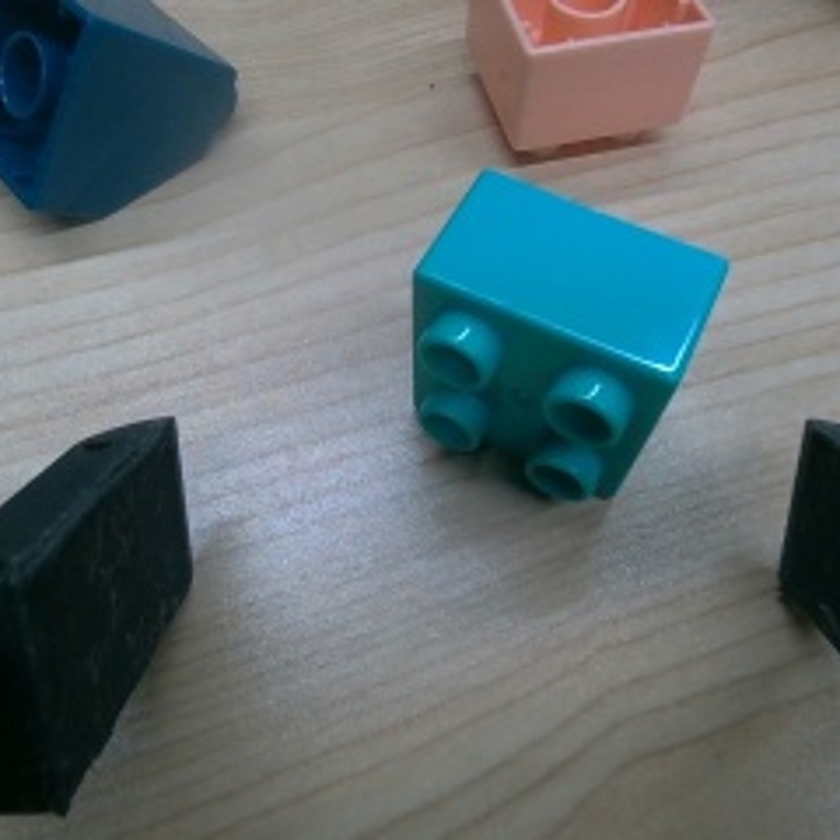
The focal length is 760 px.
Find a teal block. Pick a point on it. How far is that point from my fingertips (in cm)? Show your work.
Where the fingertips would meet: at (478, 471), depth ≈ 11.4 cm
Teal block: at (565, 299), depth ≈ 8.5 cm
Forward = object depth - fingertip depth = 8.5 - 11.4 = -2.9 cm
Right of the fingertips ≈ 0.7 cm
Down from the fingertips ≈ -2.1 cm
Total distance = √(forward² + right² + down²) = √((-2.9)² + 0.7² + (-2.1)²) = 3.6 cm
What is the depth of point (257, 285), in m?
0.126
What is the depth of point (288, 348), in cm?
12.0
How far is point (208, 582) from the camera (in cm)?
10.2
